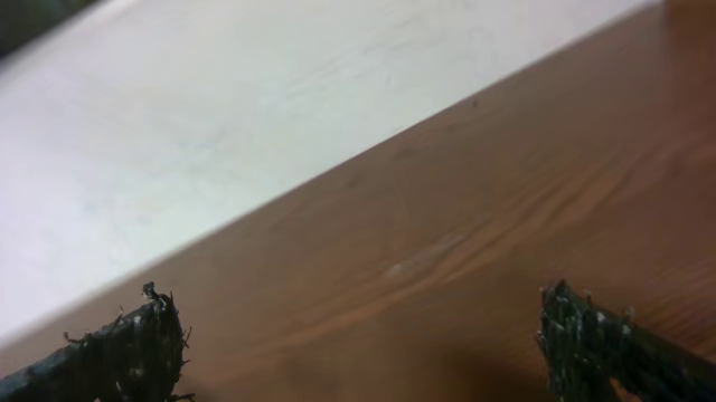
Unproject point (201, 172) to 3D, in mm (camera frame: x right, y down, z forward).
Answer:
(-253, -44, 599)

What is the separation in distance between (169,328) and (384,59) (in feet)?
1.748

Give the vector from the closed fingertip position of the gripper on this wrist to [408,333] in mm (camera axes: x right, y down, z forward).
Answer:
(44, 73, 197)

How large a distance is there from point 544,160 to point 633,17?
1.160 ft

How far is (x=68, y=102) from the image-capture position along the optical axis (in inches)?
20.94

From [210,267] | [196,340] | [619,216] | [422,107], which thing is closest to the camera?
[619,216]

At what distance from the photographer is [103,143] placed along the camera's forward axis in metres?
0.561

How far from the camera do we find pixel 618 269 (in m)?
0.250

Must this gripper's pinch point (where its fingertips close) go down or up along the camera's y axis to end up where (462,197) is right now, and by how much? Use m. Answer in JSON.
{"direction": "up", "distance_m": 0.037}

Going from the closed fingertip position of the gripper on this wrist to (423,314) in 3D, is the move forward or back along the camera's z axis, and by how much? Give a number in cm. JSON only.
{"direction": "forward", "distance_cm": 20.5}

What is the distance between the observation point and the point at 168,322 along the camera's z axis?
0.287 ft

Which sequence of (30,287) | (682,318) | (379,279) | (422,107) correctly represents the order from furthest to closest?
(30,287), (422,107), (379,279), (682,318)

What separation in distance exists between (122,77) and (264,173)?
0.246m

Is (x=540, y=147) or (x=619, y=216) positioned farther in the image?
(x=540, y=147)

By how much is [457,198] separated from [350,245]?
132 mm

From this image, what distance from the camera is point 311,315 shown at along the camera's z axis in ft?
1.192

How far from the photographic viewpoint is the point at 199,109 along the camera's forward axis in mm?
555

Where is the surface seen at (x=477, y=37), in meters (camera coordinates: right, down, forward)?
(0.187, -0.248, 0.552)

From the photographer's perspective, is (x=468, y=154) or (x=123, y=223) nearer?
(x=468, y=154)

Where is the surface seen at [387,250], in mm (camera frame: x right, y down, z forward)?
(35, 54, 385)

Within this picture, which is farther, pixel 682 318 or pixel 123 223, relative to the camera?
pixel 123 223

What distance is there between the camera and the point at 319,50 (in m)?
0.537

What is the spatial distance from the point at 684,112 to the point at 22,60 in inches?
31.54

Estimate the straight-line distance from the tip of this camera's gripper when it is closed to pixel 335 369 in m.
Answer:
0.231

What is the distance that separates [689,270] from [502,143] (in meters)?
0.242

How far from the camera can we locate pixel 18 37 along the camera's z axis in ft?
1.615

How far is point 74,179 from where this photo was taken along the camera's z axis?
22.87 inches
